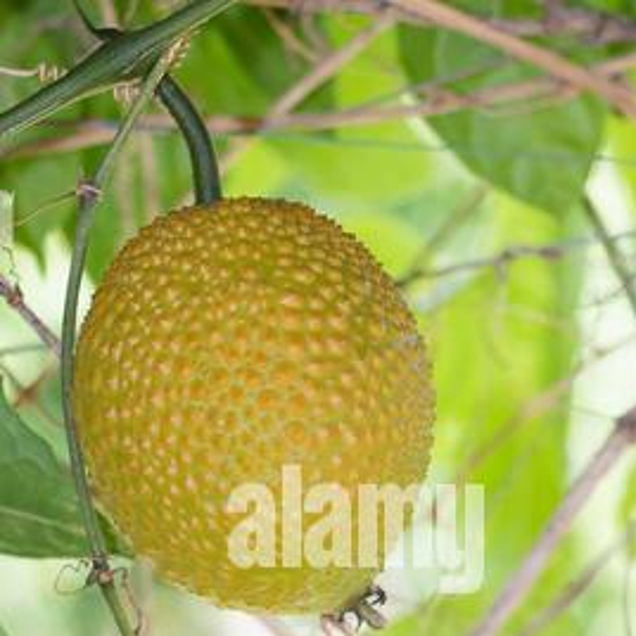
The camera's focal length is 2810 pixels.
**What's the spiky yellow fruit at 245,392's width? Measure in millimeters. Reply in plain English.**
Edge to edge, the spiky yellow fruit at 245,392 spans 109 mm.

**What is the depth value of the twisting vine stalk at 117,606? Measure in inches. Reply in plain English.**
Looking through the camera, the twisting vine stalk at 117,606 is about 29.3 in away.

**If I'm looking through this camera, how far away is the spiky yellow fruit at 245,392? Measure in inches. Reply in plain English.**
Measured from the camera, the spiky yellow fruit at 245,392 is 29.6 in away.

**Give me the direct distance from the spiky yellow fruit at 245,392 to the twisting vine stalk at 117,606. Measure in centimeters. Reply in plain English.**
The actual distance between the spiky yellow fruit at 245,392 and the twisting vine stalk at 117,606 is close to 6.7 cm.

